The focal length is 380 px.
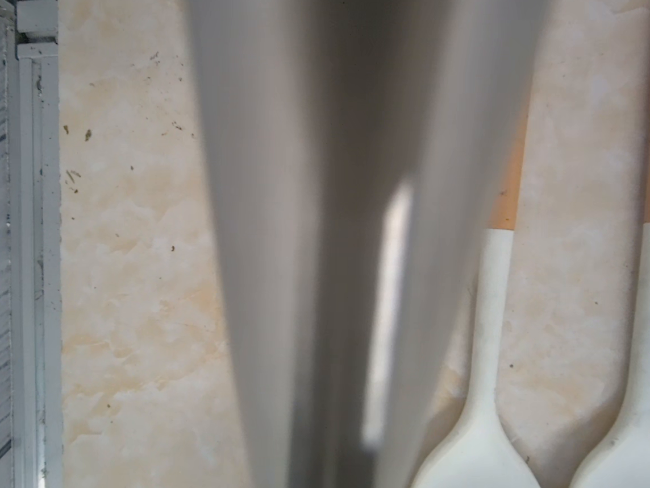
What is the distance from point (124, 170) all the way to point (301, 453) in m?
0.242

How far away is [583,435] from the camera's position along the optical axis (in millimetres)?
237

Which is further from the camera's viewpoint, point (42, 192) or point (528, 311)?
point (42, 192)

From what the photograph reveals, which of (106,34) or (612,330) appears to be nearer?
(612,330)

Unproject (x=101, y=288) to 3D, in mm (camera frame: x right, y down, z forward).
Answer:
(-158, 30, 260)

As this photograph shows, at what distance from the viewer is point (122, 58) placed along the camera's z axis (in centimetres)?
25.8

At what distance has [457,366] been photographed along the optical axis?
243mm

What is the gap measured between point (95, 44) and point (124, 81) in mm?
32

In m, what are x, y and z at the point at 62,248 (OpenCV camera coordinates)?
(-0.188, 0.004, 0.263)

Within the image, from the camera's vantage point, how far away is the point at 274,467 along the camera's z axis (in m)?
0.078

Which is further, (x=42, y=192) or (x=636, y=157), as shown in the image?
(x=42, y=192)

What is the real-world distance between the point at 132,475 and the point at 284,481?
245 mm

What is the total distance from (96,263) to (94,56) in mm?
135

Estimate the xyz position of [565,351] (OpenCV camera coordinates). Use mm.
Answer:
(145, 61, 237)

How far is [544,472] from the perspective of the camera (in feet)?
0.783

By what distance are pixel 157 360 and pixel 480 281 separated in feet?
0.718

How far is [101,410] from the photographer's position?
259mm

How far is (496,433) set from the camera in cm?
23.6

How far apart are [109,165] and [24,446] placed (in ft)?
0.716

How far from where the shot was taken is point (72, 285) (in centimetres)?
26.1

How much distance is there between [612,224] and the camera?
0.236 m
